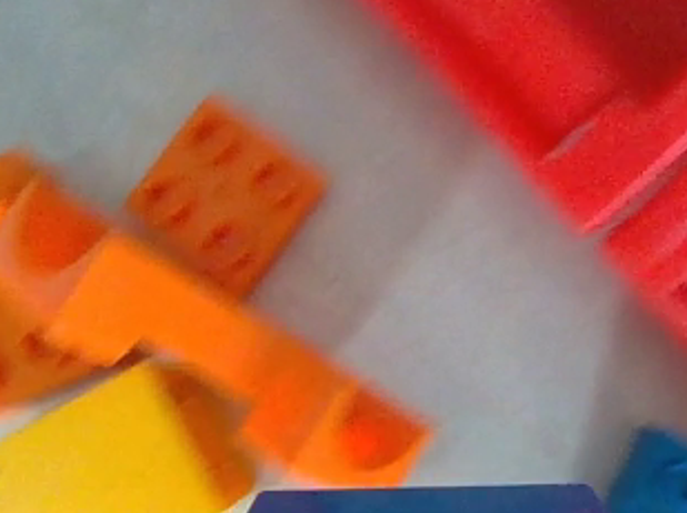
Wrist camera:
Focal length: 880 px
- If I'm looking through this camera, how far away is the spot at (45, 218), in inches?
- Approximately 6.6 in.
- i need the depth for the spot at (445, 54)
Use inches.
- Approximately 6.5 in.
- What depth would a depth sensor at the camera report for the spot at (456, 200), in inches?
- Approximately 7.6 in.
